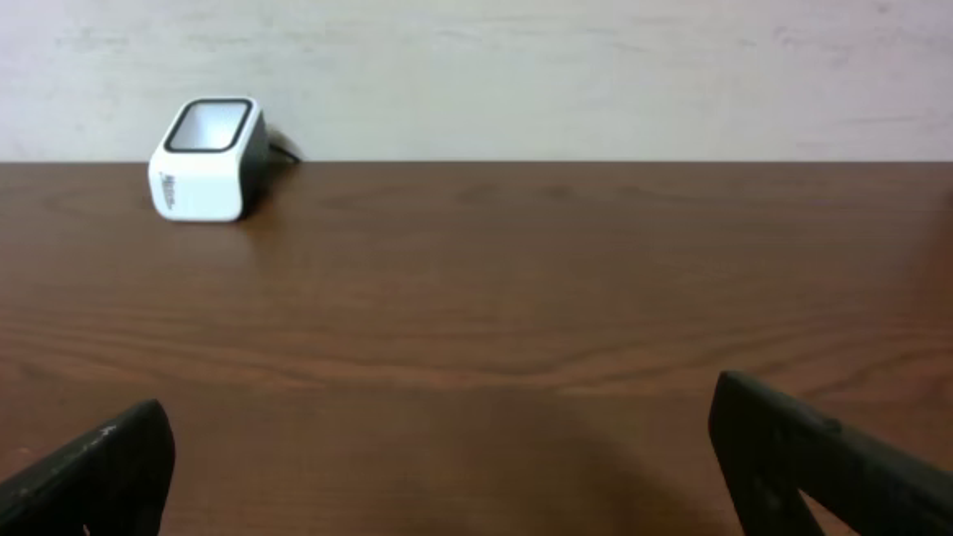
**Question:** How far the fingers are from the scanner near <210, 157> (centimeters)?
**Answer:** approximately 42.6 cm

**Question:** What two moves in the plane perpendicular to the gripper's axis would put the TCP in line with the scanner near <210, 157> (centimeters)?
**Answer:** left 19.1 cm / down 5.5 cm

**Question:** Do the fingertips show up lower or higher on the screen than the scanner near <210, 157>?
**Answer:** lower

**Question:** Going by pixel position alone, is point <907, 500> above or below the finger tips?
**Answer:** below

